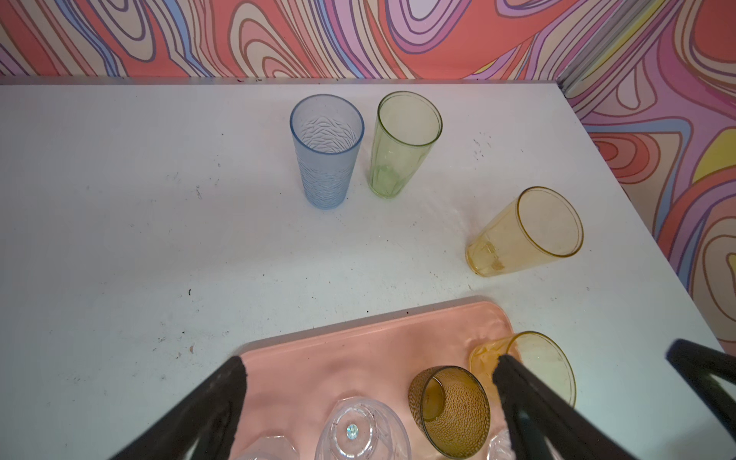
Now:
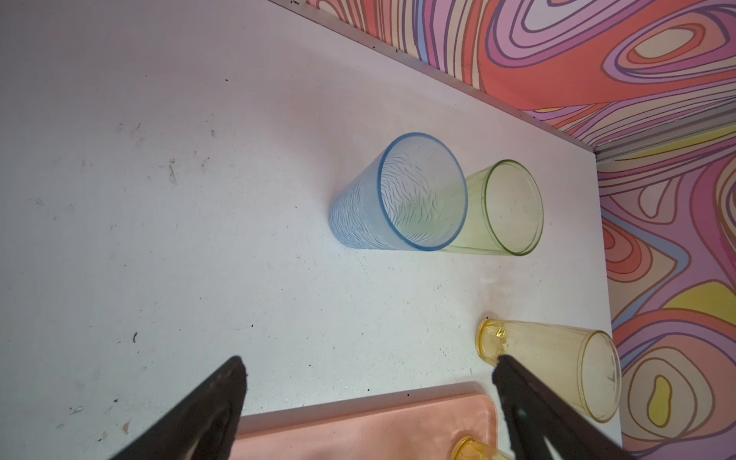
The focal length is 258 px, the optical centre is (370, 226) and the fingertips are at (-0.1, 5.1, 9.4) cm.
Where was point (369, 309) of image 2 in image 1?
[353, 250]
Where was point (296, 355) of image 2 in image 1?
[300, 291]
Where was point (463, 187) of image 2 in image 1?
[355, 111]
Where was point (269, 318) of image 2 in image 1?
[275, 268]
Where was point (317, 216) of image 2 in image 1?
[298, 196]
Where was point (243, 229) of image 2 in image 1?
[247, 215]
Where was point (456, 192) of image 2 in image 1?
[351, 113]
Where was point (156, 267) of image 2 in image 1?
[196, 248]
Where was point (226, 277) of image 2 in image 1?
[241, 246]
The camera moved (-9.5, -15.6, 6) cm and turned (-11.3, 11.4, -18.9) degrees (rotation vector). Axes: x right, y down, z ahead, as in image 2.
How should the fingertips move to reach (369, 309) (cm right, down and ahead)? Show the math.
Same point in image 1: (353, 250)
Lens distortion: small
Corrected for the turn = (353, 250) rotated by (11.3, -11.4, 18.9) degrees = (302, 184)
Shift in y = 184 - 309 = -125 px
Pixels from centre = 184 - 226 = -42 px
Depth = (focal length × move down - pixels from centre × move ahead) / shift = (258 × (-15.6) - (-42) × 6) / (-125) = (-4024.8 - (-252)) / (-125) = -3772.8 / (-125) = 30.2 cm
Right of the camera ≈ -0.1 cm
Down from the camera ≈ 9.1 cm
Offset = (right, down, depth) - fingertips = (-0.1, 9.1, 30.2) - (-0.1, 5.1, 9.4) = (0.0, 4.0, 20.8) cm
Between the fingers? no
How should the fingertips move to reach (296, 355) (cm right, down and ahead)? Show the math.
Same point in image 1: (300, 291)
Lens distortion: small
Corrected for the turn = (300, 291) rotated by (11.3, -11.4, 18.9) degrees = (233, 206)
Shift in y = 206 - 355 = -149 px
Pixels from centre = 206 - 226 = -20 px
Depth = (focal length × move down - pixels from centre × move ahead) / shift = (258 × (-15.6) - (-20) × 6) / (-149) = (-4024.8 - (-120)) / (-149) = -3904.8 / (-149) = 26.2 cm
Right of the camera ≈ -7.5 cm
Down from the camera ≈ 12.3 cm
Offset = (right, down, depth) - fingertips = (-7.5, 12.3, 26.2) - (-0.1, 5.1, 9.4) = (-7.4, 7.2, 16.8) cm
Between the fingers? no
